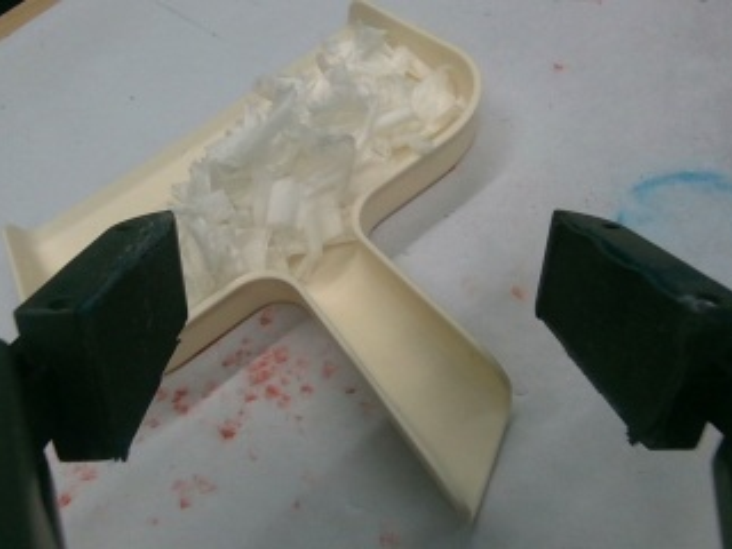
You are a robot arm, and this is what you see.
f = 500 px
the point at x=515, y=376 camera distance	13.5 cm
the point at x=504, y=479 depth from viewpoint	12.2 cm
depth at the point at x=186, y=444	14.1 cm
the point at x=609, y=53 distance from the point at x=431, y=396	14.8 cm
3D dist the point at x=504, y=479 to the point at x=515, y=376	2.7 cm
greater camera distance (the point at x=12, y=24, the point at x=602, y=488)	The point at x=12, y=24
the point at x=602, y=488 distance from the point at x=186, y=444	10.9 cm
